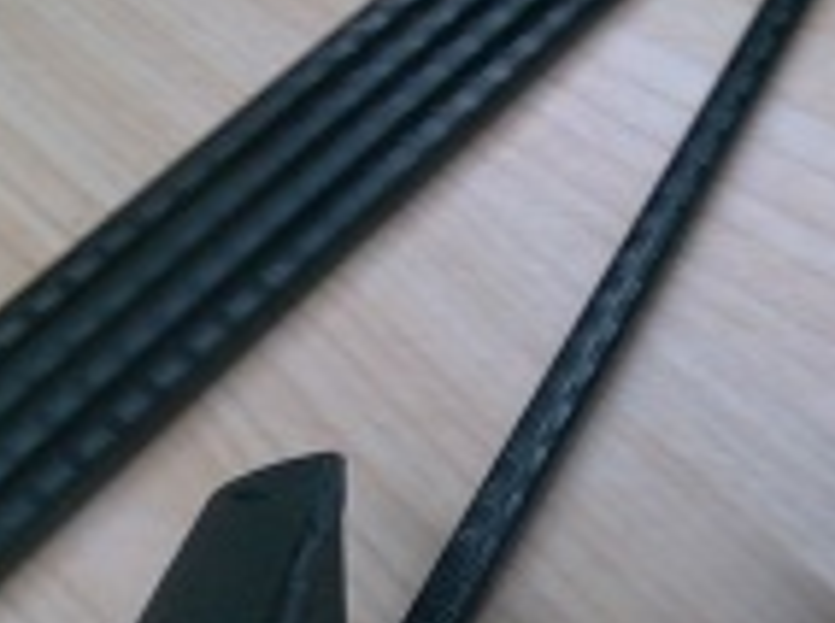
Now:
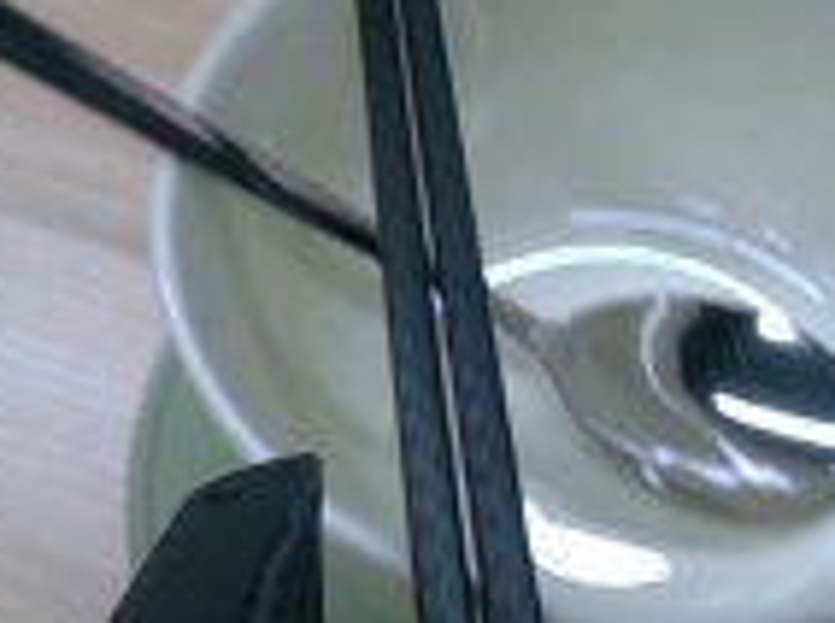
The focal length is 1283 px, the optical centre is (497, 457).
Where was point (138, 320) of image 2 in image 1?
out of view
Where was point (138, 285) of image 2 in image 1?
out of view
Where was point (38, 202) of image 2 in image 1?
out of view
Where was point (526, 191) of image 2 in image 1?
out of view
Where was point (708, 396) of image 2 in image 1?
out of view
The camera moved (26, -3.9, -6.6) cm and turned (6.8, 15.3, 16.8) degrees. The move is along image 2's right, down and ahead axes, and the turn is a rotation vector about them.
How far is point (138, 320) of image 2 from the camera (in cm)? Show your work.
Match in image 1: out of view, so can't triangulate
Depth ~ 22.9 cm
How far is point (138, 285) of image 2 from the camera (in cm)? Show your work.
Match in image 1: out of view, so can't triangulate
Depth ~ 23.3 cm
